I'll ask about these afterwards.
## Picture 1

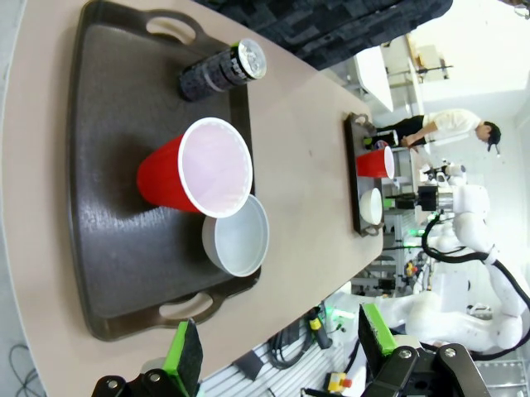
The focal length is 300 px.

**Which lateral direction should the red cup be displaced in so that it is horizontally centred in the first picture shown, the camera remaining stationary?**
left

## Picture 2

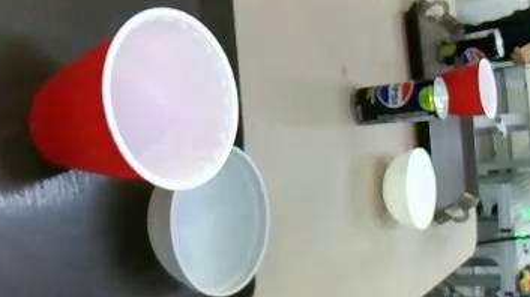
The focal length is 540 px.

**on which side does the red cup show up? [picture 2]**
right

